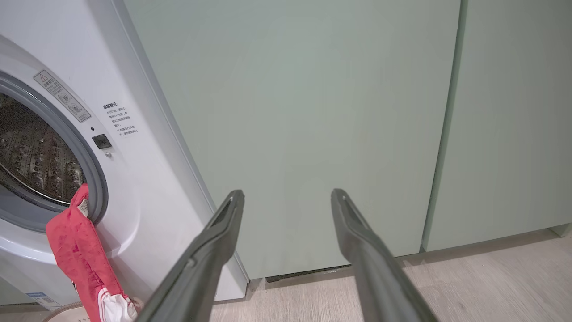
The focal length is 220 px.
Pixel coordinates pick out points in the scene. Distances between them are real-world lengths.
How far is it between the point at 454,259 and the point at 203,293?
73.7cm

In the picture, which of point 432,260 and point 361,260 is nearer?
point 361,260

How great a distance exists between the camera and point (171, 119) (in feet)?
1.104

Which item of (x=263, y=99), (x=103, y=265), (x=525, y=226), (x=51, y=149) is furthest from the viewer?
(x=525, y=226)

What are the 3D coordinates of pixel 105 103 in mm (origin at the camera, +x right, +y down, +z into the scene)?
(-257, -108, 300)

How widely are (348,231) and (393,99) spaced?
1.054 feet

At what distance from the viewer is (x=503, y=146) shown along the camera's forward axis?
15.04 inches

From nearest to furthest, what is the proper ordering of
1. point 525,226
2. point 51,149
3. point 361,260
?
point 361,260 < point 51,149 < point 525,226

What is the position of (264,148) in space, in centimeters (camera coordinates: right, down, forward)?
(-3.8, -5.1, 36.5)

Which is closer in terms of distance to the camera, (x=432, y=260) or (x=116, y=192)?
(x=116, y=192)

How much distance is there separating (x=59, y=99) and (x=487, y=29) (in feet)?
2.067

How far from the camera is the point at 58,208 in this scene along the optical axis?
1.624ft

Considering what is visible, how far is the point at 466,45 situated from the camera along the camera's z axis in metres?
0.298

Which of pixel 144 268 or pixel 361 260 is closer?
pixel 361 260

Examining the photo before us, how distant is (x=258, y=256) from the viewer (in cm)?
50.4

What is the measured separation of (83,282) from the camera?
450mm

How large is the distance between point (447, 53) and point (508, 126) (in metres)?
0.188

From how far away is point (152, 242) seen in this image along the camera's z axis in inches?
17.72

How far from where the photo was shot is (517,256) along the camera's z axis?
1.814 ft

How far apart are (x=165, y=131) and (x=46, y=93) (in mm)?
182

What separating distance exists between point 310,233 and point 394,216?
0.181 meters

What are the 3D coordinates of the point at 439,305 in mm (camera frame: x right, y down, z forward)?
(357, 294, 499)

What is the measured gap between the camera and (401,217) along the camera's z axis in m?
0.462
